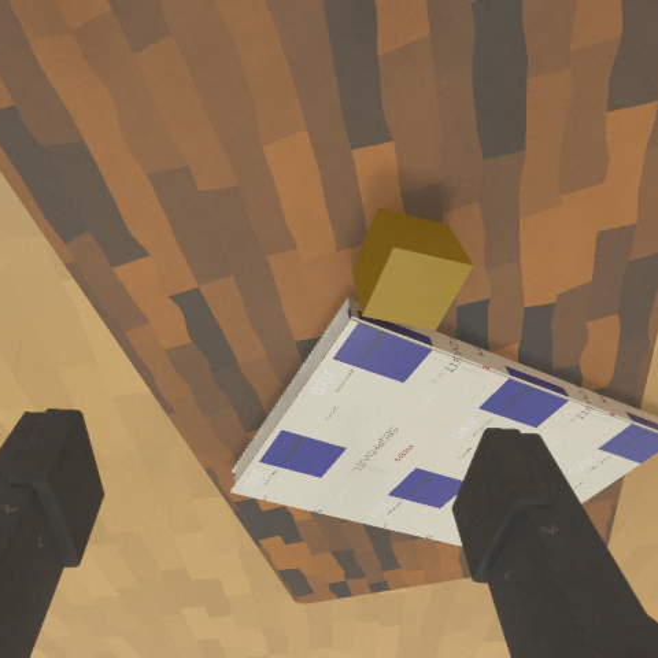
What distance is the book located at (x=421, y=427) from the robot's fingertips?
[A] 15.5 cm
[B] 8.6 cm
Answer:
A
Is the block located at (x=409, y=270) located on the left relative to the gripper in this image?
[A] No
[B] Yes
Answer:
A
Please report the distance between the lens and the block located at (x=409, y=270).
[A] 27.0 cm
[B] 16.4 cm
Answer:
B
Is pixel (x=580, y=291) positioned less than 30 cm from the arm's fingertips?
[A] No
[B] Yes
Answer:
B
Is the gripper going to be short of pixel (x=358, y=222) even after moving 20 cm in the direction it points?
[A] Yes
[B] No
Answer:
B
